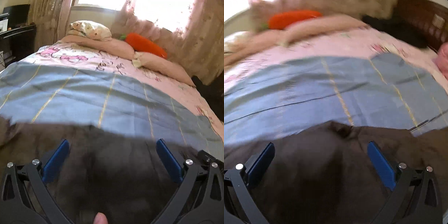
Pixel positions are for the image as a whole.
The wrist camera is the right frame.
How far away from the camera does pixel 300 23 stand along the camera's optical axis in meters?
0.554

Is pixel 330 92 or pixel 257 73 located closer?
pixel 330 92

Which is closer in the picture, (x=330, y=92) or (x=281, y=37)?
(x=330, y=92)

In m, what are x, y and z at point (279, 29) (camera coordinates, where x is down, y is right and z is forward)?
(-0.678, -0.431, 0.631)

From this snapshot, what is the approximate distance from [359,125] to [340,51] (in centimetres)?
33.8

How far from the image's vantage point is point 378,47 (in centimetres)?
44.6

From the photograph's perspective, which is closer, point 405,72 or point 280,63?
point 405,72

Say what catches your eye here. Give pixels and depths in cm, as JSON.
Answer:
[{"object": "blue sheet", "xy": [305, 87], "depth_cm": 29.2}]

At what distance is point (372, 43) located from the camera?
1.555 ft

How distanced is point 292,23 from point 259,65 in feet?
1.732

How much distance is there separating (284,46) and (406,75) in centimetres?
63.3

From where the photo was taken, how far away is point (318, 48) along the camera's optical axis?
45.6 centimetres

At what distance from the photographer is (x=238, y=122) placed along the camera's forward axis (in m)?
0.221

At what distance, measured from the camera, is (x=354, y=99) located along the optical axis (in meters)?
0.257

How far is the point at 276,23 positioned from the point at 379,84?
0.913 metres

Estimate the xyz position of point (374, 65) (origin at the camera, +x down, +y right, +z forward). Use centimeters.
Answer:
(-15.8, 13.6, 34.1)

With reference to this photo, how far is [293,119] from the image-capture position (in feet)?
0.758

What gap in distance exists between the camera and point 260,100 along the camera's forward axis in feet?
0.876
